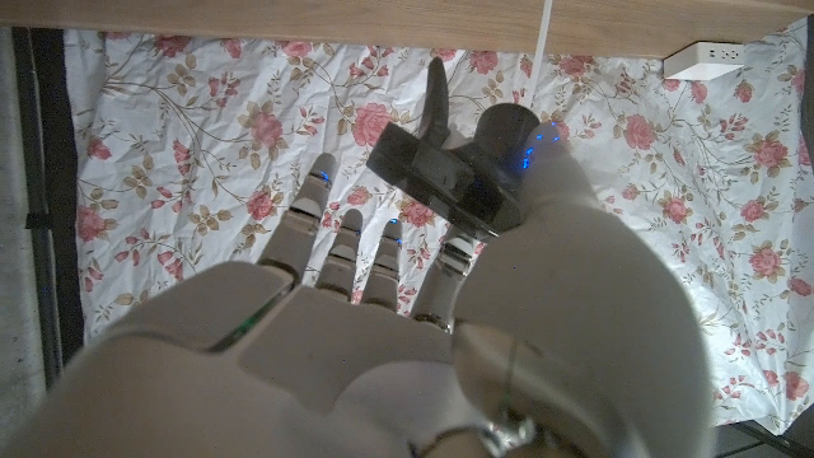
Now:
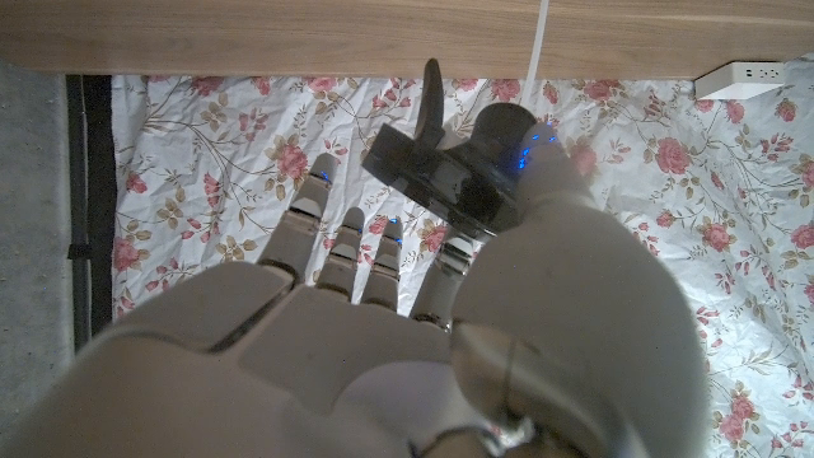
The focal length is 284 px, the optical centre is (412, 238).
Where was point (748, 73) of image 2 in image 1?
[711, 53]
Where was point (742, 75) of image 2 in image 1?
[706, 55]
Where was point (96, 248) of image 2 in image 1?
[57, 217]
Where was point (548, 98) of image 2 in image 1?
[525, 72]
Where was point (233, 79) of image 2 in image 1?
[201, 40]
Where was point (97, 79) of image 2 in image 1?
[46, 33]
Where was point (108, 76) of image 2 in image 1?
[60, 31]
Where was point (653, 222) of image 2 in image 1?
[619, 195]
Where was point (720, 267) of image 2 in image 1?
[677, 238]
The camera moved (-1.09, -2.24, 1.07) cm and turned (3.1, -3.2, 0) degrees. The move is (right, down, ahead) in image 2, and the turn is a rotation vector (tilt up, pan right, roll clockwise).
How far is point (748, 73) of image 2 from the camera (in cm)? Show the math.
Match in image 1: (711, 53)
Lens distortion: small, but non-square pixels can throw off triangulation
Estimated depth: about 60.1 cm
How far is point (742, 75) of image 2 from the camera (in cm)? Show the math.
Match in image 1: (706, 55)
Lens distortion: small, but non-square pixels can throw off triangulation
Estimated depth: about 59.9 cm
